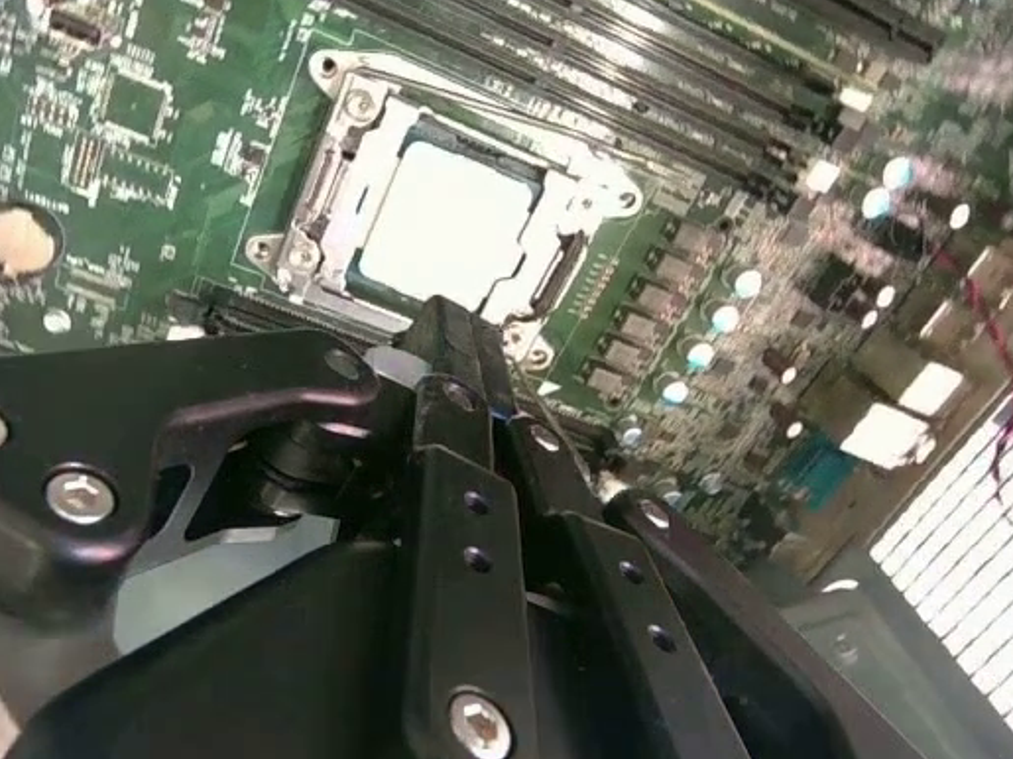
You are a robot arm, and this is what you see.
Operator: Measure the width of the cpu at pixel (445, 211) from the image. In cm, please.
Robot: Around 4cm, I'd say.
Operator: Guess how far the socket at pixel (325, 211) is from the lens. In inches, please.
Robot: 9in, roughly.
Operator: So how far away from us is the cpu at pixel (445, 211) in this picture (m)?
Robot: Depth: 0.22m.
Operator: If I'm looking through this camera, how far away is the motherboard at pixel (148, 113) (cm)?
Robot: Depth: 22cm.
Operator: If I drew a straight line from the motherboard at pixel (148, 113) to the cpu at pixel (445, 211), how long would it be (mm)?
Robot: Roughly 88mm in a straight line.
